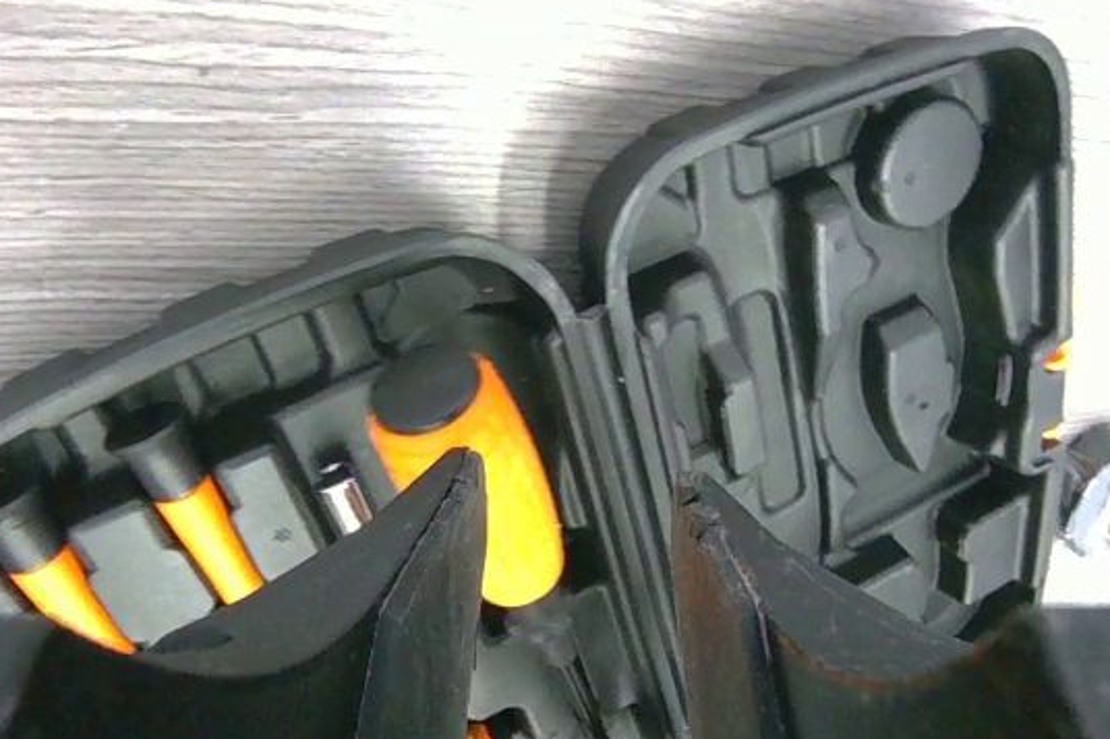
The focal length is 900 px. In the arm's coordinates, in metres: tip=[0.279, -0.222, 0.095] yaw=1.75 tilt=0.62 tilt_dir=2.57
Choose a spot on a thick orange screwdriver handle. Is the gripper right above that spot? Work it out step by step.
Thick orange screwdriver handle: at (442, 398)
Going straight down, the gripper lands at: (500, 403)
Offset right in the picture: about -0.011 m
Offset up in the picture: about 0.002 m
Picture right, in the arm's axes = (cos(yaw), sin(yaw)) = (cos(1.75), sin(1.75)) = (-0.178, 0.984)
Picture up, in the arm's axes = (-sin(yaw), cos(yaw)) = (-0.984, -0.178)
Move = offset right * picture right + offset up * picture up = -0.011 * (-0.178, 0.984) + 0.002 * (-0.984, -0.178) = (0.000, -0.011) m
Target = tip + move = (0.279, -0.222) + (0.000, -0.011) = (0.279, -0.233) m
Length of the move = sqrt(0.000^2 + (-0.011)^2) = 0.011 m
Lined up (within 0.02 m)? 0.011 < 0.02, so yes
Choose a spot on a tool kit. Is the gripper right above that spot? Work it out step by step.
Tool kit: at (808, 342)
Going straight down, the gripper lands at: (500, 403)
Offset right in the picture: about 0.103 m
Offset up in the picture: about -0.018 m, after correcting for the viewing angle (in raw pixels, the point is above the landing spot)
Picture right, in the arm's axes = (cos(yaw), sin(yaw)) = (cos(1.75), sin(1.75)) = (-0.178, 0.984)
Picture up, in the arm's axes = (-sin(yaw), cos(yaw)) = (-0.984, -0.178)
Move = offset right * picture right + offset up * picture up = 0.103 * (-0.178, 0.984) + (-0.018) * (-0.984, -0.178) = (-0.001, 0.105) m
Target = tip + move = (0.279, -0.222) + (-0.001, 0.105) = (0.278, -0.117) m
Length of the move = sqrt((-0.001)^2 + 0.105^2) = 0.105 m
Lined up (within 0.02 m)? 0.105 >= 0.02, so no
